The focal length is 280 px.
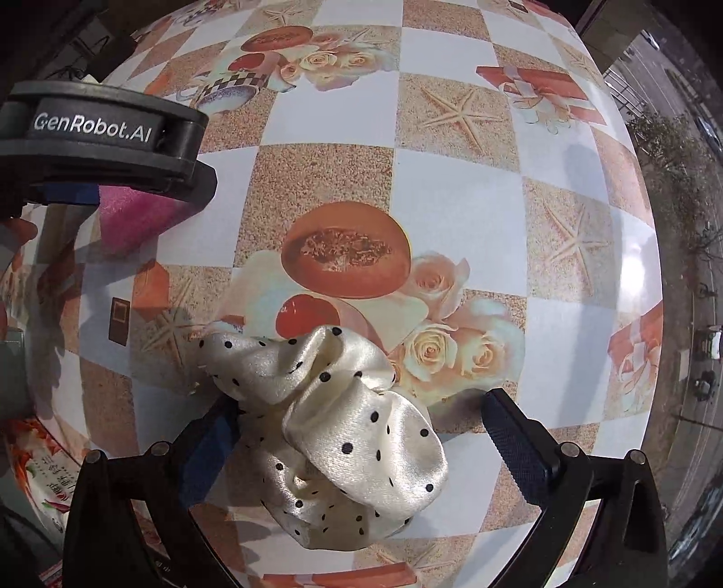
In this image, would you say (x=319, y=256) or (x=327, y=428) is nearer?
(x=327, y=428)

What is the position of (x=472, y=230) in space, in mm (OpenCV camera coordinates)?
(47, -34, 111)

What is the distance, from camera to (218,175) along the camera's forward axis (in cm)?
11.3

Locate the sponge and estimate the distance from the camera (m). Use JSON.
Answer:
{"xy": [136, 217], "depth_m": 0.098}

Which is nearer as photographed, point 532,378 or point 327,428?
point 327,428

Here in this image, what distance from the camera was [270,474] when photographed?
0.280 ft

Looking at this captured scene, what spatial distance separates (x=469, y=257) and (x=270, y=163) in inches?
3.92

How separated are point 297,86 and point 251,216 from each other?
0.273ft

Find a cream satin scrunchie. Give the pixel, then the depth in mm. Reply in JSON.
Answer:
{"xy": [357, 434], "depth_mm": 76}

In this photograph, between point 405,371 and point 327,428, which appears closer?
point 327,428

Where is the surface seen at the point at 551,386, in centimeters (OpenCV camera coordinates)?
(8.9, 3.7, 10.7)

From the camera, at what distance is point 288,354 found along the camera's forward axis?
0.289 feet

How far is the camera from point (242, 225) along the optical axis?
11.2 cm

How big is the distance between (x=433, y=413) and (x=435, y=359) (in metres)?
0.023

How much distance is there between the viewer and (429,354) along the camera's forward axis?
0.358 feet

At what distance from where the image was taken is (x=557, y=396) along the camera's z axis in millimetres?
107

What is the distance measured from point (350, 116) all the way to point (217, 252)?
9.1 centimetres

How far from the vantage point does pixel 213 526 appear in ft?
0.350

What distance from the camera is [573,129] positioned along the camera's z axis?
110 millimetres
